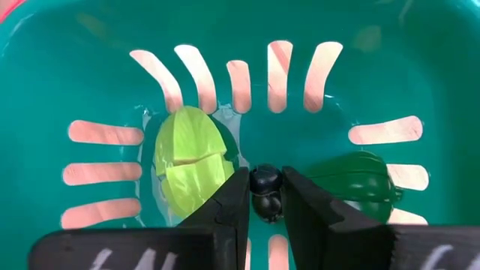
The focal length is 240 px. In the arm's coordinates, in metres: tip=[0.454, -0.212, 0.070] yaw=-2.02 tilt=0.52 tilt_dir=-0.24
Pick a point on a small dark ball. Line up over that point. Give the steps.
Small dark ball: at (265, 175)
Where the gripper would land: (268, 176)
Error right in the picture ≈ 0.000 m
Error up in the picture ≈ 0.001 m
Picture right, in the arm's axes = (cos(yaw), sin(yaw)) = (cos(-2.02), sin(-2.02)) = (-0.434, -0.901)
Picture up, in the arm's axes = (-sin(yaw), cos(yaw)) = (0.901, -0.434)
Move = error right · picture right + error up · picture up = 0.000 · (-0.434, -0.901) + 0.001 · (0.901, -0.434) = (0.001, 0.000) m
Goal = tip + move = (0.454, -0.212) + (0.001, 0.000) = (0.455, -0.212) m
Distance to move = √(0.001² + 0.000²) = 0.001 m
Lined up already (within 0.02 m)? 0.001 < 0.02, so yes
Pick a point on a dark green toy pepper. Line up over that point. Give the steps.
Dark green toy pepper: at (352, 175)
Where the gripper would land: (268, 176)
Error right in the picture ≈ 0.047 m
Error up in the picture ≈ 0.000 m
Picture right, in the arm's axes = (cos(yaw), sin(yaw)) = (cos(-2.02), sin(-2.02)) = (-0.434, -0.901)
Picture up, in the arm's axes = (-sin(yaw), cos(yaw)) = (0.901, -0.434)
Move = error right · picture right + error up · picture up = 0.047 · (-0.434, -0.901) + 0.000 · (0.901, -0.434) = (-0.020, -0.042) m
Goal = tip + move = (0.454, -0.212) + (-0.020, -0.042) = (0.434, -0.254) m
Distance to move = √((-0.020)² + (-0.042)²) = 0.047 m
Lined up already (within 0.02 m)? 0.047 ≥ 0.02, so no
